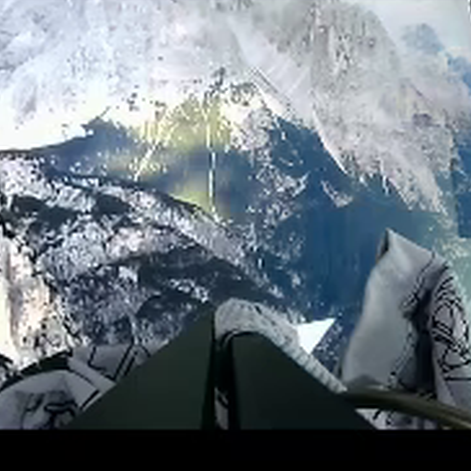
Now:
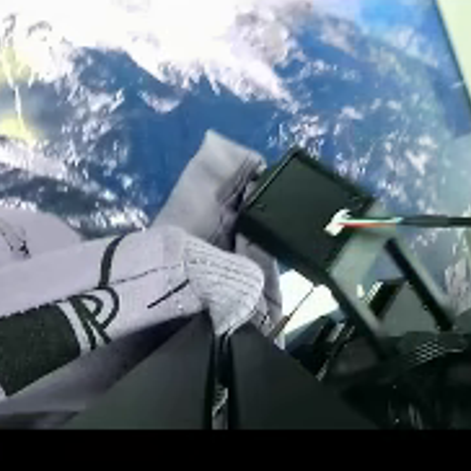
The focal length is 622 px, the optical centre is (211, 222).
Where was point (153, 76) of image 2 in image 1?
[337, 164]
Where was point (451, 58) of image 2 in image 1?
out of view
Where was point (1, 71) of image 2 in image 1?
[203, 130]
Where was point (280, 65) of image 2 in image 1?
[443, 176]
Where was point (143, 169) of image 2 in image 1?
[312, 268]
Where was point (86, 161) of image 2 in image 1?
[263, 249]
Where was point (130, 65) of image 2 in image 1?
[318, 149]
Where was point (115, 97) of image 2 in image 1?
[299, 181]
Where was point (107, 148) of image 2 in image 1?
[284, 238]
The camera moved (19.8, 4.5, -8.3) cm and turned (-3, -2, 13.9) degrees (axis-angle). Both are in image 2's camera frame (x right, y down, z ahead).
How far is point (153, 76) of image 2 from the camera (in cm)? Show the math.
Match in image 1: (337, 164)
Lens distortion: small
With the camera's turn undone = (337, 164) rotated by (3, 2, -13.9) degrees = (339, 99)
Disparity in x = 339 - 153 = 186 px
Pixels from centre = 339 - 211 = 128 px
Depth = (focal length · move right - pixels from centre · move ahead) / disparity = (622 · 19.8 - 128 · (-8.3)) / 186 = (12315.6 - (-1062.4)) / 186 = 13378 / 186 = 71.9 cm
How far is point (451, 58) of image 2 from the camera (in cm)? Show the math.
Match in image 1: out of view, so can't triangulate
Depth ≈ 109.0 cm
